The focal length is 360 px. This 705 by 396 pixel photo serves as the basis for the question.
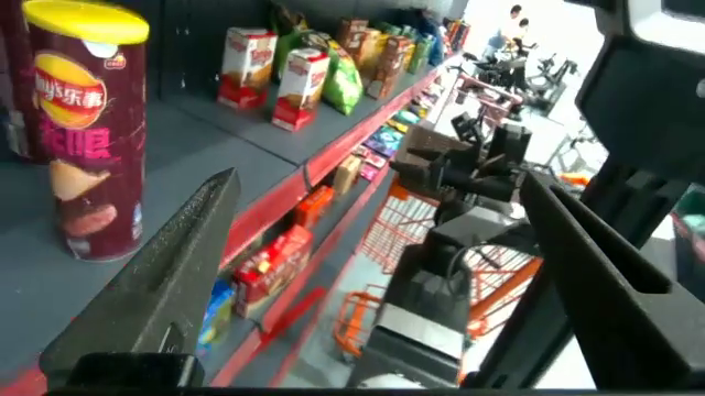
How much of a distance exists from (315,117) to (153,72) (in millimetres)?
326

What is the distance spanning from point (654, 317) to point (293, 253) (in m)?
0.837

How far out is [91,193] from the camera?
0.285 meters

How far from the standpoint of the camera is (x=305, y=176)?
61.1 cm

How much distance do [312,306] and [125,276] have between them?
1.499m

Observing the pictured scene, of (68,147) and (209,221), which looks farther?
(68,147)

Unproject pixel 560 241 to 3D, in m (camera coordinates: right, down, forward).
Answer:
(0.062, 0.011, 0.107)

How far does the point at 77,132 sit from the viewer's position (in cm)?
25.5

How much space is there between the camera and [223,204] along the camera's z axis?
10.8 centimetres

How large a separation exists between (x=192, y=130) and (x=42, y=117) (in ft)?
1.198

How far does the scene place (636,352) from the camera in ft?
0.251

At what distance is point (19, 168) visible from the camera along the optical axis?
0.384 m

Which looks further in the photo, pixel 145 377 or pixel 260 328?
pixel 260 328

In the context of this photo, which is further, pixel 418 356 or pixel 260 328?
pixel 260 328

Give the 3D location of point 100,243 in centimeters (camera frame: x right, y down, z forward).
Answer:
(-22.5, 3.6, 31.8)

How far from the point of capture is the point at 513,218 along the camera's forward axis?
2.053ft

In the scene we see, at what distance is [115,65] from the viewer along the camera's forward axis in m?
0.244
